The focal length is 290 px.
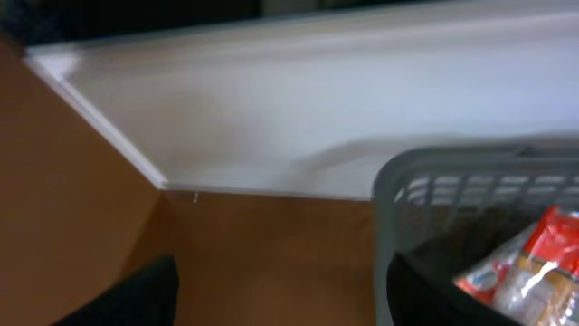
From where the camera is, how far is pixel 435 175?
368 mm

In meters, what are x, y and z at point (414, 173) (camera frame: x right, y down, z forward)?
(0.156, 0.012, 0.367)

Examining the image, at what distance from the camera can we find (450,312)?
0.202 feet

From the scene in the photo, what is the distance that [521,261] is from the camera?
0.345 m

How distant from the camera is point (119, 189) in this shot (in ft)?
2.187

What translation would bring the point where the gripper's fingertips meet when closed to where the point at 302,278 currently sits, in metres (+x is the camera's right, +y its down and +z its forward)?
(0.026, 0.188, 0.473)

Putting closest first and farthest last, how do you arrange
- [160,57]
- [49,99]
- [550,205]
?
[550,205]
[160,57]
[49,99]

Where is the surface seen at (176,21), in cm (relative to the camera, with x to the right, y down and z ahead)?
(-17.5, -22.1, 45.2)

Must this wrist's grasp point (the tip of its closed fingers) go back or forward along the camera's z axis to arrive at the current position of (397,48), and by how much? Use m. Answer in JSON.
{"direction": "forward", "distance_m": 0.255}

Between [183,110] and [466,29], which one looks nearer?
[466,29]

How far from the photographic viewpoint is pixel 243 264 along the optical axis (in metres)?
0.611

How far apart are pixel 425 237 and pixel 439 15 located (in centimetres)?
33.0

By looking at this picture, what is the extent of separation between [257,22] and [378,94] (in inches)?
7.56

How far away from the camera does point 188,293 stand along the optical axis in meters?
0.599

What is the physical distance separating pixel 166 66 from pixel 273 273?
423 mm

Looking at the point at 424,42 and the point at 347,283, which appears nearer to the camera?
the point at 424,42

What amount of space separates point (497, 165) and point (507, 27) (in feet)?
0.495

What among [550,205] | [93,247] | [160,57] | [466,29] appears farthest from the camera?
[93,247]

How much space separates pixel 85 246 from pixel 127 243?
0.103m

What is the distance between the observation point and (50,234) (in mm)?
524

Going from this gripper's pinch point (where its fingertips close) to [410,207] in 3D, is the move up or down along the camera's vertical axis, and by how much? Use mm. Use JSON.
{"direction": "down", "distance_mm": 28}

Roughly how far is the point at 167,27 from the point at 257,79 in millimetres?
166

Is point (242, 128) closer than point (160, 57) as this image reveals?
No

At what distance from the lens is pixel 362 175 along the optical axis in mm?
571

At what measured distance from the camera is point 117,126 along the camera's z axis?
2.014 ft

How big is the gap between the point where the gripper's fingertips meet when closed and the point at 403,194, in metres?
0.328

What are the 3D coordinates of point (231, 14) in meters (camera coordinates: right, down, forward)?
(-0.085, -0.215, 0.422)
